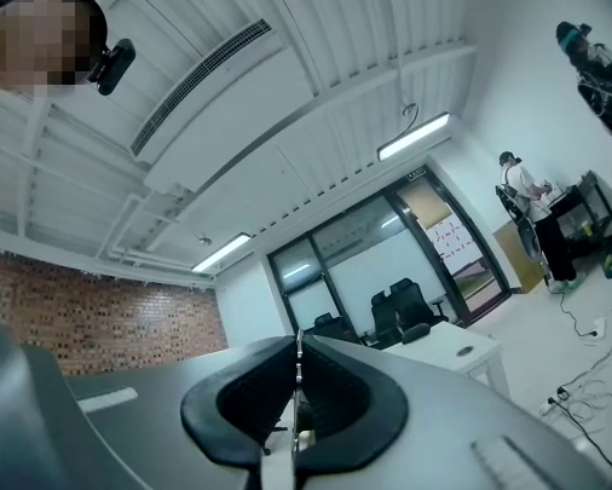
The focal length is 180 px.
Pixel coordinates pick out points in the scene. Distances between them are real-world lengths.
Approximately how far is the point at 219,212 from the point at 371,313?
9.302 feet

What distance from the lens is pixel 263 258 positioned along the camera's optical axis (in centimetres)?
350.9

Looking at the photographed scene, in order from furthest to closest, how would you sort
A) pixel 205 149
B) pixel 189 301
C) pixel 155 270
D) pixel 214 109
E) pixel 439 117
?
pixel 189 301 > pixel 155 270 > pixel 439 117 > pixel 205 149 > pixel 214 109

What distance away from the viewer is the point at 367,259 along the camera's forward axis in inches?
118.14

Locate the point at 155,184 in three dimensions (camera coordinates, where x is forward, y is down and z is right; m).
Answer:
(1.314, -0.561, -1.363)

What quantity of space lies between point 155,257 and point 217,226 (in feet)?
3.638

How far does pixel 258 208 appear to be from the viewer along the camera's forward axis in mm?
2803

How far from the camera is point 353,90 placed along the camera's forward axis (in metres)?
1.433

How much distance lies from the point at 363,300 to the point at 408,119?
289.5cm

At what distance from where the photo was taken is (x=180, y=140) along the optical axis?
1.134m

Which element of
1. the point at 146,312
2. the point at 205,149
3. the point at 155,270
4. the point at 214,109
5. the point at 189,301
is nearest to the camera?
the point at 214,109

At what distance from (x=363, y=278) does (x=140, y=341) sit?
3551 mm

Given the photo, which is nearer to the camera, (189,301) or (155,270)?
(155,270)

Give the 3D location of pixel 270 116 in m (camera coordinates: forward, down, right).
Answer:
(1.311, -1.064, -0.285)

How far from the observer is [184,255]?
9.580 feet

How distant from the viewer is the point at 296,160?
7.433 feet

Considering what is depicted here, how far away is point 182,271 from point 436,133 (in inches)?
209.85

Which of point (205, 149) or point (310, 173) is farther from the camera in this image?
point (310, 173)

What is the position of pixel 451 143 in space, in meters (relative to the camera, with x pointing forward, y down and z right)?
(2.533, -1.811, 2.612)

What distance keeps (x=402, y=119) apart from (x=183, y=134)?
274.7cm

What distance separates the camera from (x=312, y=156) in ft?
7.563

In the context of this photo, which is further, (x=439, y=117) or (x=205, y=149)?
(x=439, y=117)

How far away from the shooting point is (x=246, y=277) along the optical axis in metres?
3.418
